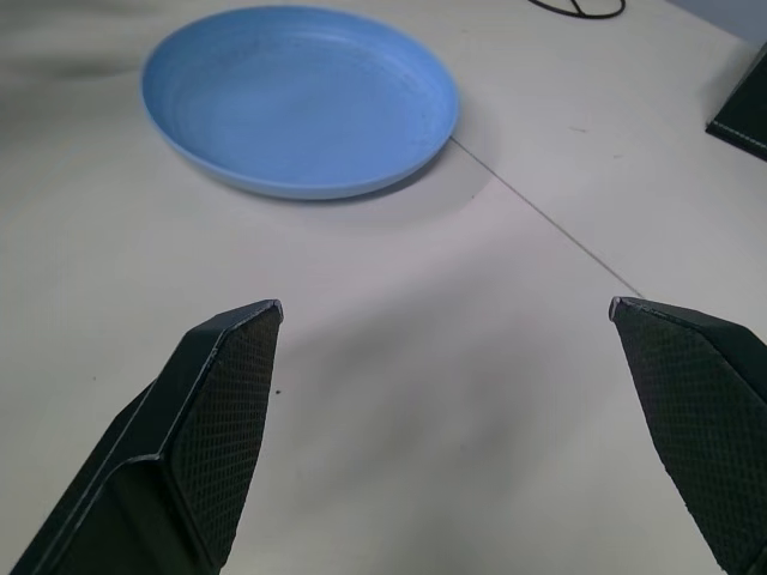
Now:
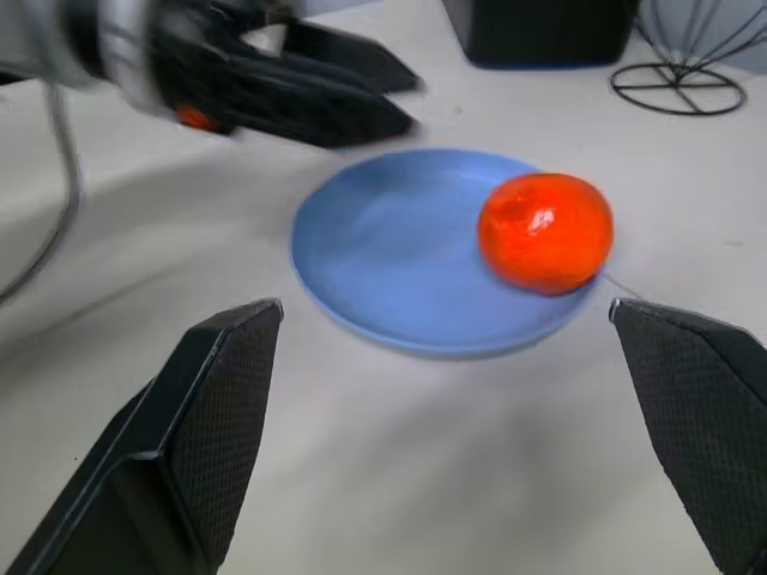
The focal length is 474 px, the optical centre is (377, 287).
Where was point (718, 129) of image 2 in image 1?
[595, 34]
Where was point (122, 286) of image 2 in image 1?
out of view
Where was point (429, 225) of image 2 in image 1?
[303, 83]
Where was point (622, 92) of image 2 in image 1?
out of view
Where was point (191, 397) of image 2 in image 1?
on the gripper
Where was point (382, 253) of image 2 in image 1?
[250, 105]
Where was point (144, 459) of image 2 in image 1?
on the gripper
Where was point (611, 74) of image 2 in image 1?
out of view
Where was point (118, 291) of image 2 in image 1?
out of view
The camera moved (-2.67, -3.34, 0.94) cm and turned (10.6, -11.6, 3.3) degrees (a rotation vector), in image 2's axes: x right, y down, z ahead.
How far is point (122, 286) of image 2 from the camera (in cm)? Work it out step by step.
In image 1: out of view, so can't triangulate
Estimated depth ≈ 31.9 cm
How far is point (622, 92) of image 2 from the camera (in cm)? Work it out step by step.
In image 1: out of view, so can't triangulate
Estimated depth ≈ 51.0 cm
